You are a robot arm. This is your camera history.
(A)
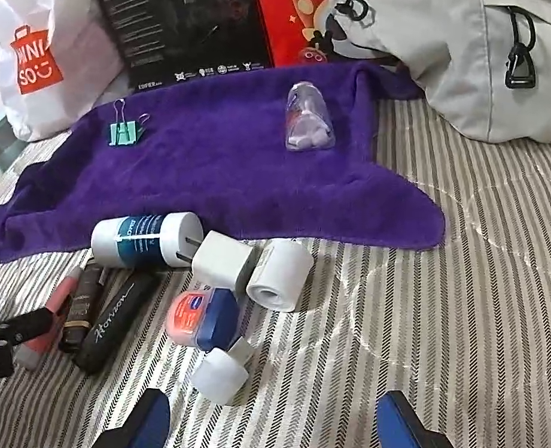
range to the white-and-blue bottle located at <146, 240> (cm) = 22
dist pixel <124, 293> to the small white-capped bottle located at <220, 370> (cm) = 10
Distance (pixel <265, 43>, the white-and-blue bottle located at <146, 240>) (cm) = 31
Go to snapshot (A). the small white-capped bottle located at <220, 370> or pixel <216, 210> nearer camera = small white-capped bottle located at <220, 370>
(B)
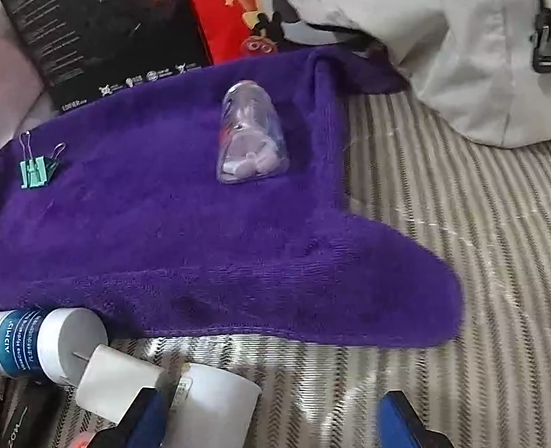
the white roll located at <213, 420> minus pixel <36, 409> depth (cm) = -3
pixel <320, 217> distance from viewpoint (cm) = 13
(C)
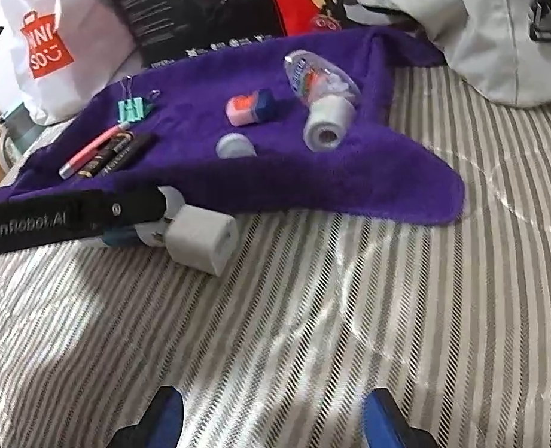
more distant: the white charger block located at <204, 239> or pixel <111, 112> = pixel <111, 112>
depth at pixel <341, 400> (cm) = 13
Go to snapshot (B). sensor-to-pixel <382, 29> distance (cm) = 19
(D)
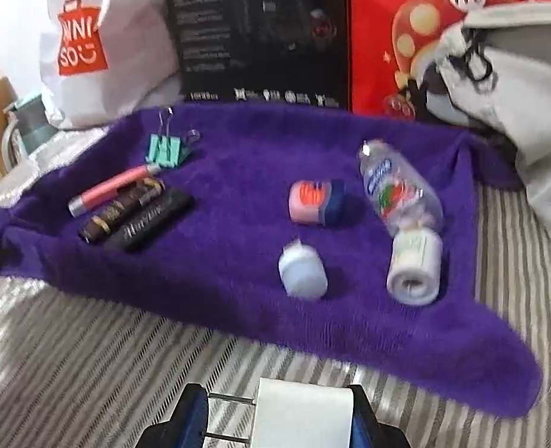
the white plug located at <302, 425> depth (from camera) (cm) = 9
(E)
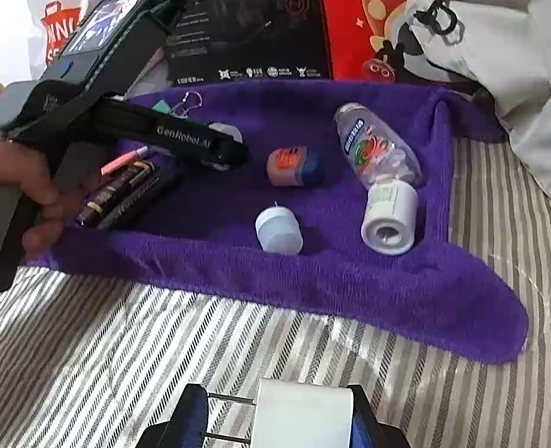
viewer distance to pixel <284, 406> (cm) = 9
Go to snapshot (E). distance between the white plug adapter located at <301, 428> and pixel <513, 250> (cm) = 18
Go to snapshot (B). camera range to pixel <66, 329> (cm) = 13
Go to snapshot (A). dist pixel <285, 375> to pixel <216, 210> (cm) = 11
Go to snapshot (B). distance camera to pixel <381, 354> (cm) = 13
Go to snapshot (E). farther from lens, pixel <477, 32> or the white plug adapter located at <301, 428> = pixel <477, 32>
